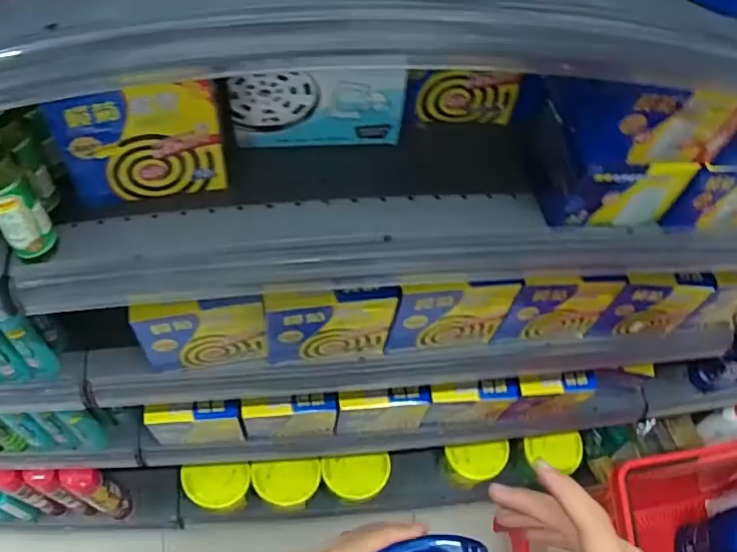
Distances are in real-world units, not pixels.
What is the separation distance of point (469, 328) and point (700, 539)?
0.623 meters

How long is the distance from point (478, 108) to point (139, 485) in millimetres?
1016

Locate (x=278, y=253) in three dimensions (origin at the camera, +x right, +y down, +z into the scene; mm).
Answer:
(-77, -20, 530)

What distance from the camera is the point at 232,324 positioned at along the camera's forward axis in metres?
0.622

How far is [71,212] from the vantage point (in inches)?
19.41

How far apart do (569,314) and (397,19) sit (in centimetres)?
48.0

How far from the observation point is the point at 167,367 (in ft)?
2.166

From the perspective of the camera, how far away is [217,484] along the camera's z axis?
1116 mm

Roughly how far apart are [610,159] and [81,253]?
1.449 feet

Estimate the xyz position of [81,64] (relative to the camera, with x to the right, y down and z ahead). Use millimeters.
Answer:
(-150, -120, 295)

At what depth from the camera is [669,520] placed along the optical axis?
36.90 inches

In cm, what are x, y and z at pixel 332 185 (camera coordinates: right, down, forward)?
(-3.1, -8.1, 55.0)

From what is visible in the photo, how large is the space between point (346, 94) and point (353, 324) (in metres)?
0.243

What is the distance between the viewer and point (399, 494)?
129.4 centimetres

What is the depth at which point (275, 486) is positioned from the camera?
3.706 ft

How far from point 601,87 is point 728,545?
84.0 cm

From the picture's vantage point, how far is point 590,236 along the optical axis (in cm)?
56.2

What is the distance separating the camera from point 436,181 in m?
0.568
